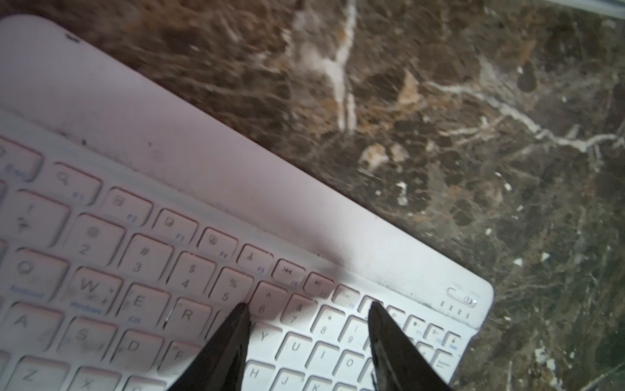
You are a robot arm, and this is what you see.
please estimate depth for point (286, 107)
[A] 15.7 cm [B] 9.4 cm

B

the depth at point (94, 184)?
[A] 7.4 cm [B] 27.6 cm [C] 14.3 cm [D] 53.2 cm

A

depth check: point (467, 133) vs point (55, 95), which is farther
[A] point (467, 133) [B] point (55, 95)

A

